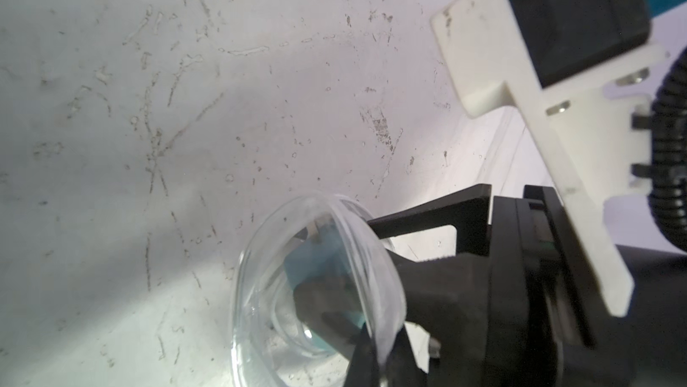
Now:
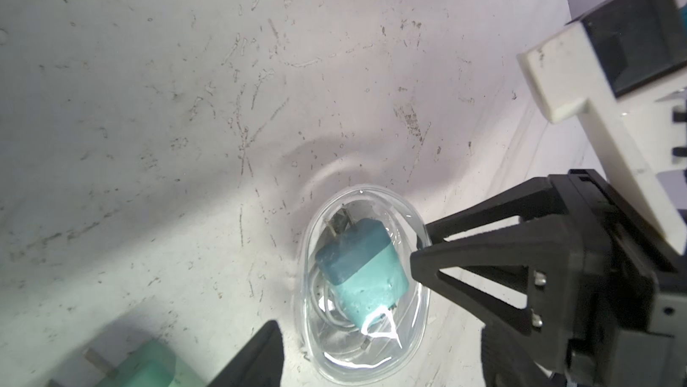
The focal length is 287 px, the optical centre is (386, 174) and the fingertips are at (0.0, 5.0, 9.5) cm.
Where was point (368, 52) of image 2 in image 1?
[329, 44]
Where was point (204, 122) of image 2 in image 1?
[91, 121]
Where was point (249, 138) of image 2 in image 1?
[163, 144]
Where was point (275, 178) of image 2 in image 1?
[202, 197]
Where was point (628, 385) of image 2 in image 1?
out of view
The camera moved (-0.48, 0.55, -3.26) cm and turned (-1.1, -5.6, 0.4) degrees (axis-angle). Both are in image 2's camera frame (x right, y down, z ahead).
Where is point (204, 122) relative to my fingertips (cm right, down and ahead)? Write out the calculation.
Match in image 1: (91, 121)
Lens distortion: small
Corrected for the turn = (91, 121) rotated by (1.1, 5.6, -0.4) degrees = (142, 122)
Shift in x = 142 - 204 = -62 px
Pixels from centre = 142 - 386 = -244 px
Depth = (focal length * move right - pixels from centre * move ahead) / shift = (287 * (-0.48) - (-244) * (-3.26)) / (-62) = (-137.76 - 795.44) / (-62) = -933.2 / (-62) = 15.1 cm
Right of the camera = (x - centre x) * depth / focal length = (204 - 386) * 15.1 / 287 = -9.6 cm
Down from the camera = (y - centre y) * depth / focal length = (122 - 174) * 15.1 / 287 = -2.7 cm
From the fingertips = (right, down, depth) - fingertips = (-9.6, -2.7, 15.1) - (0.0, 5.0, 9.5) = (-9.6, -7.7, 5.6) cm
Between the fingers? no
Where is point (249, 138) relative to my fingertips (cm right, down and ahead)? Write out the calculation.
Match in image 1: (163, 144)
Lens distortion: small
Corrected for the turn = (163, 144) rotated by (1.1, 5.6, -0.4) degrees = (204, 142)
Shift in x = 204 - 249 = -45 px
Pixels from centre = 204 - 386 = -182 px
Depth = (focal length * move right - pixels from centre * move ahead) / shift = (287 * (-0.48) - (-182) * (-3.26)) / (-45) = (-137.76 - 593.32) / (-45) = -731.08 / (-45) = 16.2 cm
Right of the camera = (x - centre x) * depth / focal length = (249 - 386) * 16.2 / 287 = -7.7 cm
Down from the camera = (y - centre y) * depth / focal length = (138 - 174) * 16.2 / 287 = -2.0 cm
From the fingertips = (right, down, depth) - fingertips = (-7.7, -2.0, 16.2) - (0.0, 5.0, 9.5) = (-7.7, -7.0, 6.7) cm
Between the fingers? no
